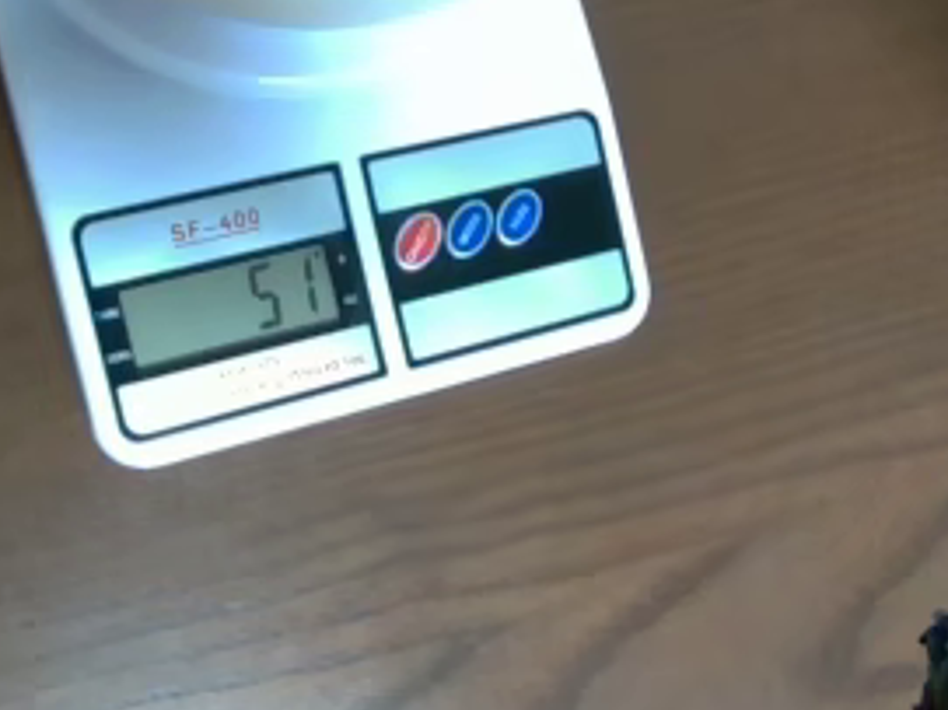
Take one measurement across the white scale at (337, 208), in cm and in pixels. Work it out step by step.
Physical span ≈ 14.9 cm
Opposite edges: (23, 142), (579, 3)
Span in pixels = √((579 − 23)² + (142 − 3)²) = 573 px
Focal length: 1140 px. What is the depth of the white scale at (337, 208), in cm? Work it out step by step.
Distance = focal length × physical span ÷ span in pixels = 1140 × 14.9 ÷ 573 = 29.6 cm
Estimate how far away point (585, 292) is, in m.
0.305
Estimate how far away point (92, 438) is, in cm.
28.2
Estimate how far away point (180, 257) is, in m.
0.274
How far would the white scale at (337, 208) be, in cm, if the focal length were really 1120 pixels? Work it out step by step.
Distance = focal length × physical span ÷ span in pixels = 1120 × 14.9 ÷ 573 = 29.1 cm
